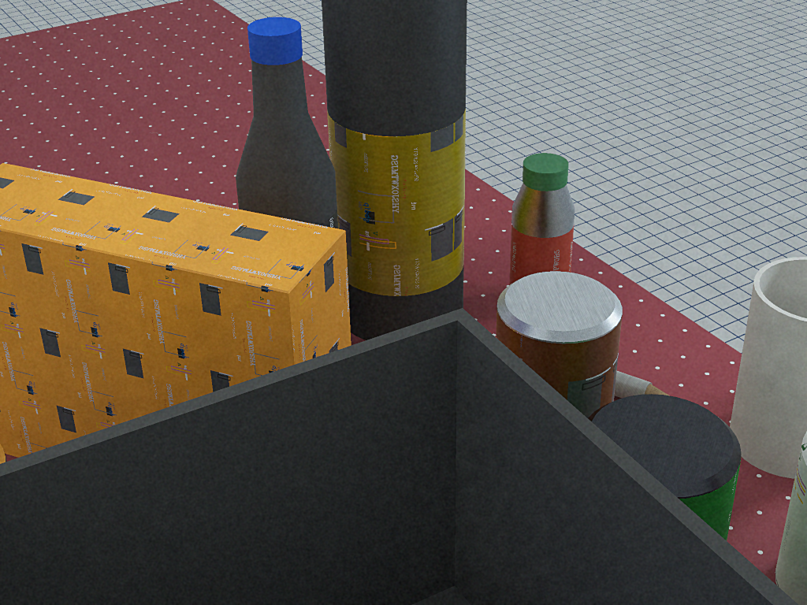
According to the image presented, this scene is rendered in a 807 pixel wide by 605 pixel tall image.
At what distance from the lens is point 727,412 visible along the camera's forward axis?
2.502 feet

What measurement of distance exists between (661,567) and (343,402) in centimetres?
15.6

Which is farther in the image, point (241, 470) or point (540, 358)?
point (540, 358)

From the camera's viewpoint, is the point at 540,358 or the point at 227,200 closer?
the point at 540,358

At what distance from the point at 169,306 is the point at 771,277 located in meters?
0.342

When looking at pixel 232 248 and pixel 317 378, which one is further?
pixel 232 248

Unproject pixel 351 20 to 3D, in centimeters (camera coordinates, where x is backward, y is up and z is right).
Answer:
(-71.2, 16.3, -3.0)

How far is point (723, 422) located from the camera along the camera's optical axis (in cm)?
58.0

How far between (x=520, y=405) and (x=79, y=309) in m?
0.257

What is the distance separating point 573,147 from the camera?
310.1 centimetres

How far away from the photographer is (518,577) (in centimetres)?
57.1

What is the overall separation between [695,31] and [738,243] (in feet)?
4.219

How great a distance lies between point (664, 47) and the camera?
365.4 cm

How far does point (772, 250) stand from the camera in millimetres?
2663

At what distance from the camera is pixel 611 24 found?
150.58 inches

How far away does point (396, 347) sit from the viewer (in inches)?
21.18

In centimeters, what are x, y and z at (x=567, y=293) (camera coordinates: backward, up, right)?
(-65.5, 0.5, 8.7)

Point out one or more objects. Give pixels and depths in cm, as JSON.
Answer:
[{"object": "bottle", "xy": [542, 218], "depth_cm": 80.9}]
